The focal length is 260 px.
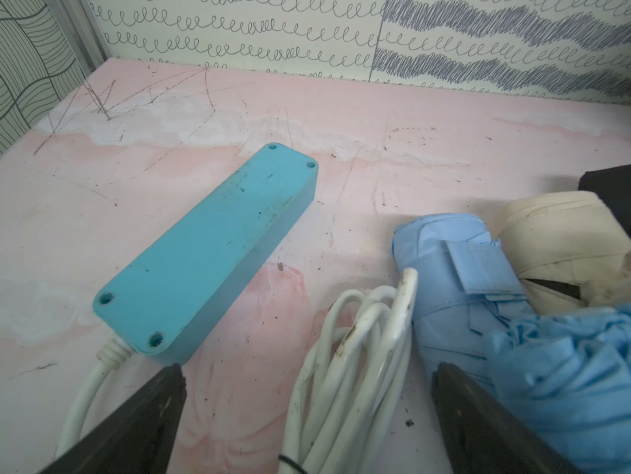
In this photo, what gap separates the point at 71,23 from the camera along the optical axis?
32.9 centimetres

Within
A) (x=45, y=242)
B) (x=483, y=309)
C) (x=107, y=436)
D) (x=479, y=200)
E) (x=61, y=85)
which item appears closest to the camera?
(x=107, y=436)

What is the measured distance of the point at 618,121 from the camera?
34.3cm

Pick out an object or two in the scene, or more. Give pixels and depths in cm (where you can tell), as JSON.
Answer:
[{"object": "coiled cable", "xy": [361, 328]}, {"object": "blue umbrella", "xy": [464, 283], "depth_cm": 13.7}, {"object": "power strip", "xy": [205, 254], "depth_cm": 14.6}]

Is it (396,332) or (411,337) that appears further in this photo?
(411,337)

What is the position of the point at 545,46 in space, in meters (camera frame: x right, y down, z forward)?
(0.311, -0.242, 0.361)

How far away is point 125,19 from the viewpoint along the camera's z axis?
338mm

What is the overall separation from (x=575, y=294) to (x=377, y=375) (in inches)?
4.85

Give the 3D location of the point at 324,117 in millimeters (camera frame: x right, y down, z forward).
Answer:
(10, -125, 294)

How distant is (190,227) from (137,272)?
0.035 meters

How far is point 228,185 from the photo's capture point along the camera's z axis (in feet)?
0.578

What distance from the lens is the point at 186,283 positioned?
13.6 centimetres

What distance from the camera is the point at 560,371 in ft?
0.258

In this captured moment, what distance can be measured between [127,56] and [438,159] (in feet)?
1.443

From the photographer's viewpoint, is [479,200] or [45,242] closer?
[45,242]

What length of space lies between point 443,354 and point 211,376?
4.66 inches

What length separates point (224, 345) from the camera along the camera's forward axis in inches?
5.83

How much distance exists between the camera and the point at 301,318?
16.1 centimetres
